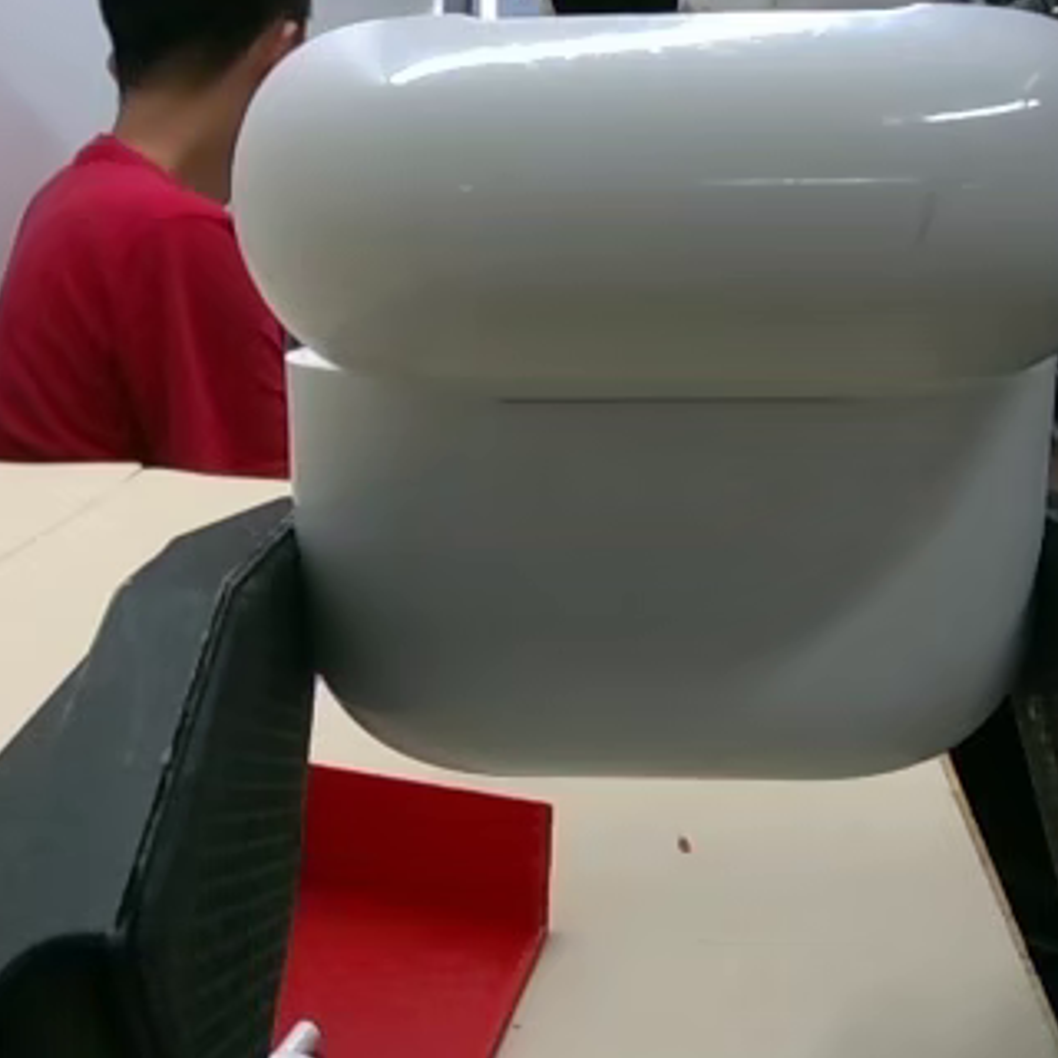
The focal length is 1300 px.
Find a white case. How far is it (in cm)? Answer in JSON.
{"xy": [679, 533], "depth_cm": 8.5}
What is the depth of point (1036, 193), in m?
0.07
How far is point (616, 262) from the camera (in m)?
0.07
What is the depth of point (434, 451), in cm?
8.5
